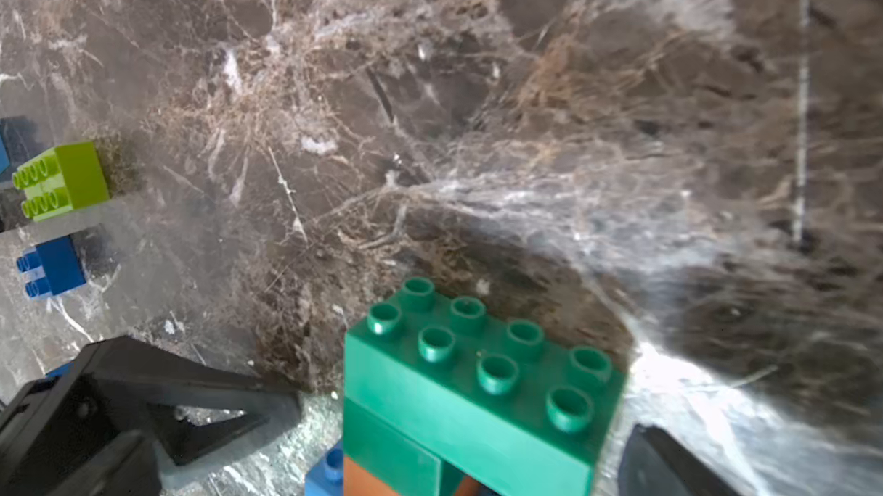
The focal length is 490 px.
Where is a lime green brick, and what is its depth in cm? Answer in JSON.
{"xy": [507, 400], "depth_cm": 10.8}
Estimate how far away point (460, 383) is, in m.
0.113
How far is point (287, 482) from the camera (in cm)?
22.5
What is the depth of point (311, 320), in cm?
18.8
